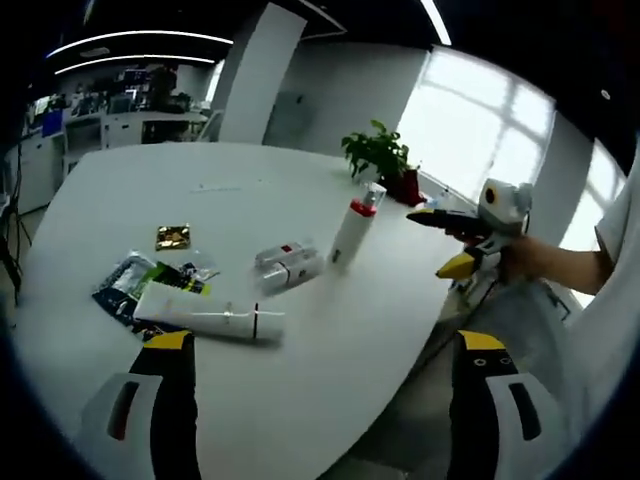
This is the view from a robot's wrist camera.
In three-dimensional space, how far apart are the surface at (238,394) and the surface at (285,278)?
Best guess: 0.178 metres.

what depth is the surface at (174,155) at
Around 0.621 metres.

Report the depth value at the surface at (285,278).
I'd estimate 0.303 metres.

